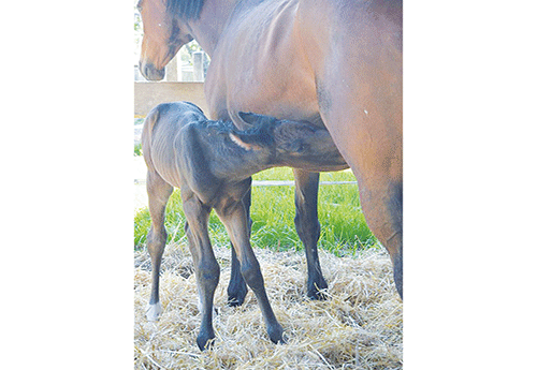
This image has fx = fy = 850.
Looking at this photo, what's the depth of the foal at pixel x=219, y=188, in feet? Just the number. Answer: 11.5
